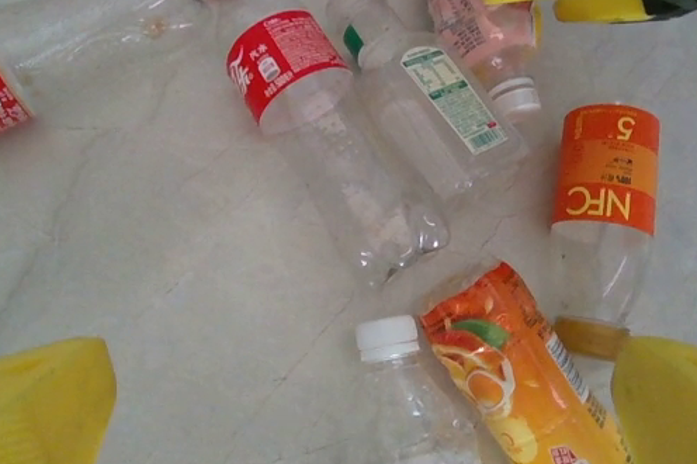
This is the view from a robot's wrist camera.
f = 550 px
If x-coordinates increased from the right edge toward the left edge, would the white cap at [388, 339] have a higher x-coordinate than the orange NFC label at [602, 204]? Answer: yes
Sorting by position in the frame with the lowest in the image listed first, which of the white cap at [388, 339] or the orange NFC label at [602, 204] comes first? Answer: the white cap
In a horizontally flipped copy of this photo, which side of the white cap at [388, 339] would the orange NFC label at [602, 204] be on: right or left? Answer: left
